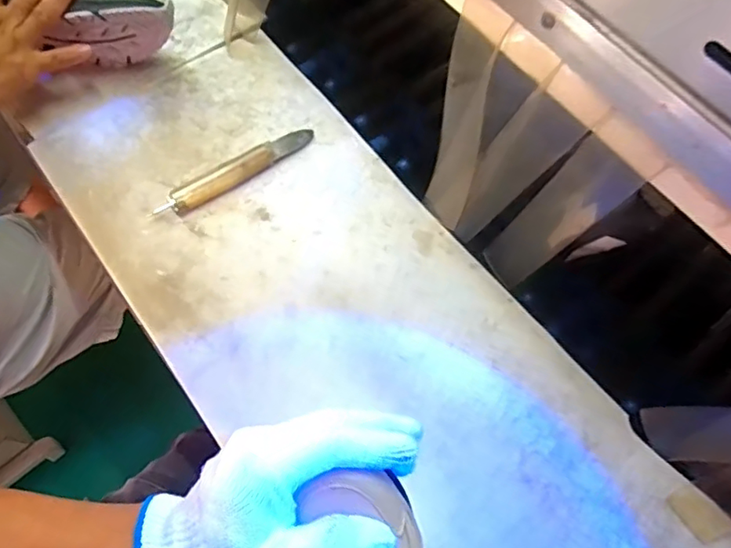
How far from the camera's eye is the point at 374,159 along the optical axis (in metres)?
0.62

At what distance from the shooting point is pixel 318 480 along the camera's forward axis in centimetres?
31.2

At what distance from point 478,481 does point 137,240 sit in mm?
380

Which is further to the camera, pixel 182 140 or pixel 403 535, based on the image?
pixel 182 140

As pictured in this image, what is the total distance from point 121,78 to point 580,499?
24.39 inches

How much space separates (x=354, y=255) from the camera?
56.2 cm

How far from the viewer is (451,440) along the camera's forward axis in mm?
501

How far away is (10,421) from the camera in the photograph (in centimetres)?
95.3

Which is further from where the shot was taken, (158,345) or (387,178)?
(387,178)

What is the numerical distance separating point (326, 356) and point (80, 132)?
0.36 m

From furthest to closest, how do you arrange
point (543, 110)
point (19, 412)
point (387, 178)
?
1. point (19, 412)
2. point (387, 178)
3. point (543, 110)

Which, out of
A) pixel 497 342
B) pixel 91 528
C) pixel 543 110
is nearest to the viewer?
pixel 91 528

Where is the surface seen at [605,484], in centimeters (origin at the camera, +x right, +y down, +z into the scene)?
(19.6, 17.7, 50.1)

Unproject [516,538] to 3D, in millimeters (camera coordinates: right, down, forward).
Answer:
(120, 216, 474)

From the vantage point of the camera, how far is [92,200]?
1.804 ft

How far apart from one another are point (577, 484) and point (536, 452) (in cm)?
4.0

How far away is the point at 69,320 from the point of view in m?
0.72

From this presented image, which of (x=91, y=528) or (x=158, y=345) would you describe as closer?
(x=91, y=528)

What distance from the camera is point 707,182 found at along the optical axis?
0.38 metres

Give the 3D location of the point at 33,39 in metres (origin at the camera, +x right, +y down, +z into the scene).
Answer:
(-0.332, -0.234, 0.545)

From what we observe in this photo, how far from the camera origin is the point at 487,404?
1.688 ft

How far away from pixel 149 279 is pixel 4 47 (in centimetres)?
26.2

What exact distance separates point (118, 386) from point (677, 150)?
1069mm
